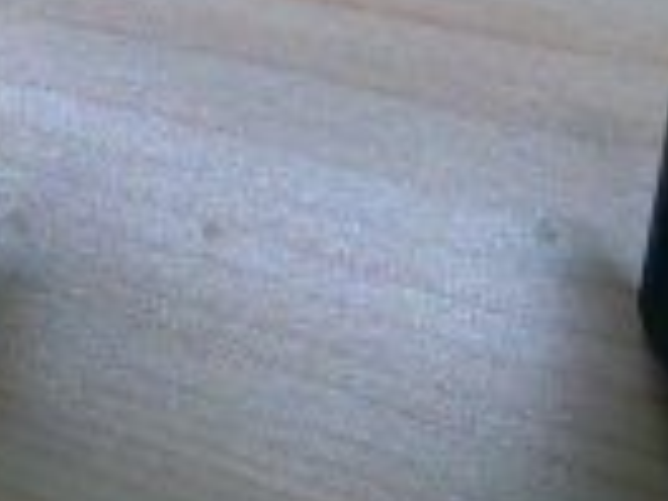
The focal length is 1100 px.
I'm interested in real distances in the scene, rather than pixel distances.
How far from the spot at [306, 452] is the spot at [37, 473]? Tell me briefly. About 2.4 centimeters, straight-line.
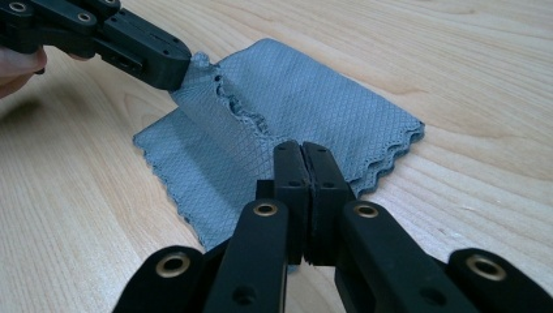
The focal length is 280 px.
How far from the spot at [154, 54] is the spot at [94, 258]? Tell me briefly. About 10.3 centimeters, straight-line.
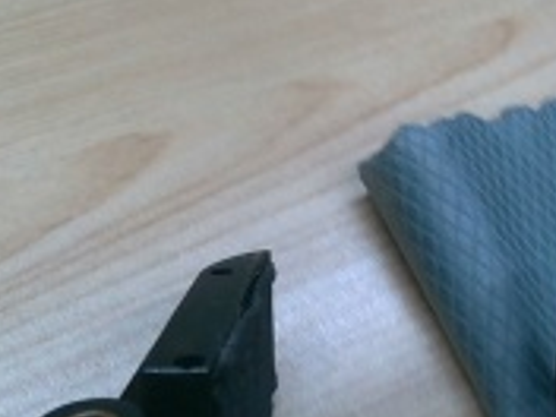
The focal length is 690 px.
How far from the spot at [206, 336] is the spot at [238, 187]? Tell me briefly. About 5.8 centimeters, straight-line.
